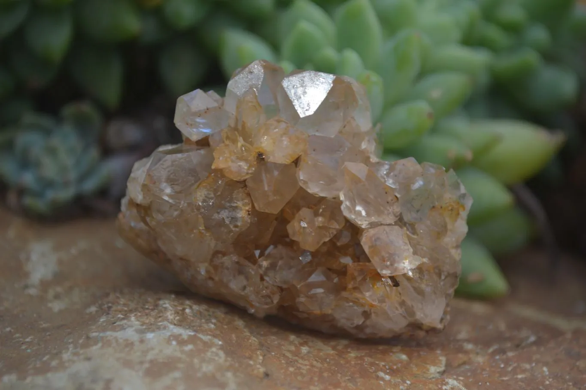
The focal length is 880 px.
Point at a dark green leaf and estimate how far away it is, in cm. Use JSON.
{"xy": [99, 74], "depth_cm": 24.8}
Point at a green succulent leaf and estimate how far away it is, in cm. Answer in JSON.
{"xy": [518, 149], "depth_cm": 23.6}
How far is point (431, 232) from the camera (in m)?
0.187
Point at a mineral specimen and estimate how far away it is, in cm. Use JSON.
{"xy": [300, 210], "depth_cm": 18.5}
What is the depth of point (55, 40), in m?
0.232
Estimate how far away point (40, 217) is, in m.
0.239
